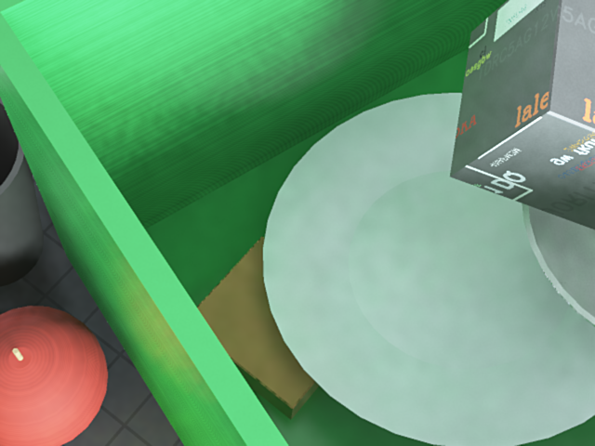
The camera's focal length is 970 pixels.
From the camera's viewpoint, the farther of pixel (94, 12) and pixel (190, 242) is pixel (190, 242).
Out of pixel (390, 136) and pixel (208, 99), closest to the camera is pixel (208, 99).
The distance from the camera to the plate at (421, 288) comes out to 50.5 centimeters.
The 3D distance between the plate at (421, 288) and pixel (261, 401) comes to 10.2 centimeters.
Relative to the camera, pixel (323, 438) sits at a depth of 49.7 centimeters.
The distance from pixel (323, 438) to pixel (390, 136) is 17.0 centimeters.
